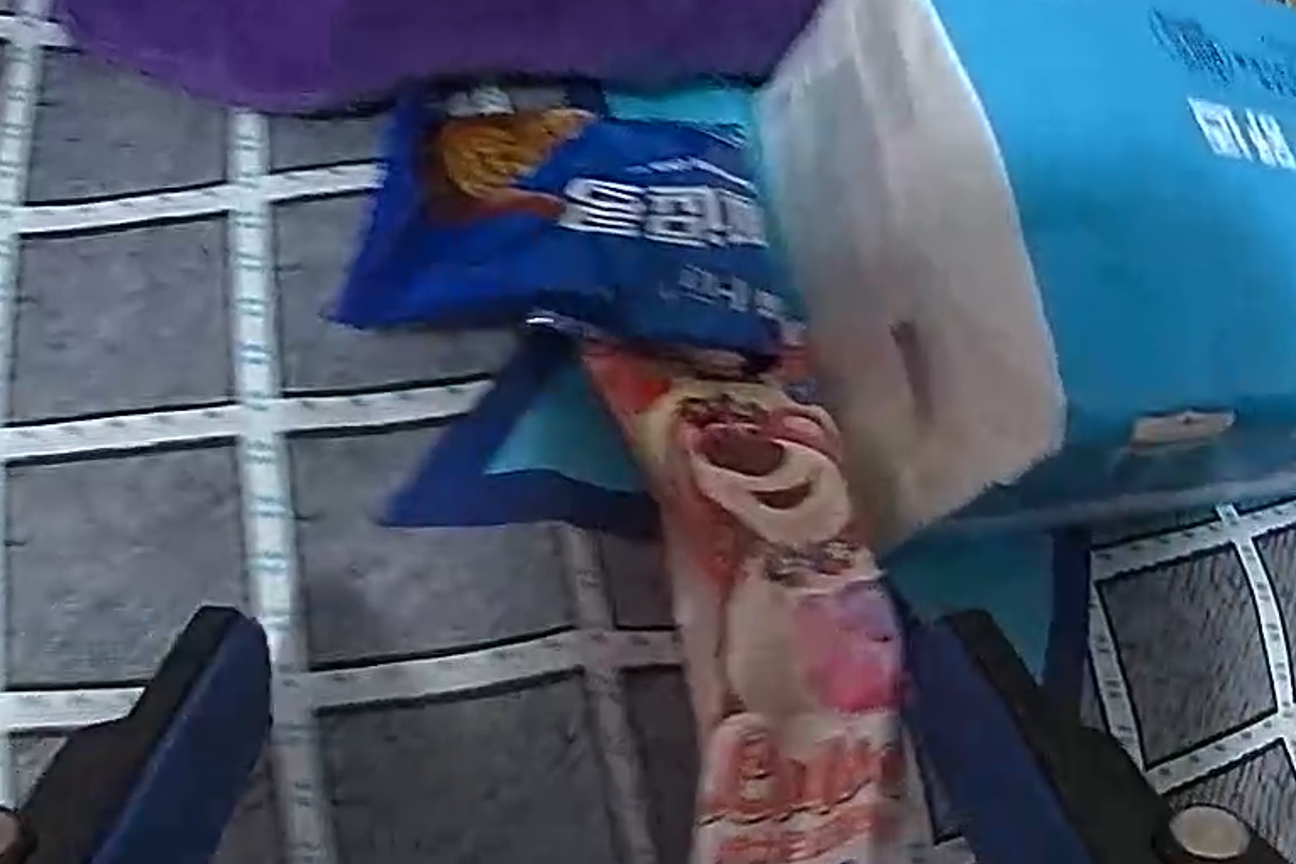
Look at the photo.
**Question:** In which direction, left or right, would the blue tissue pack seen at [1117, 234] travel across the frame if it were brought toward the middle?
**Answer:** Left.

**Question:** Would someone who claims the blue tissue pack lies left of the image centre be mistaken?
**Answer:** Yes.

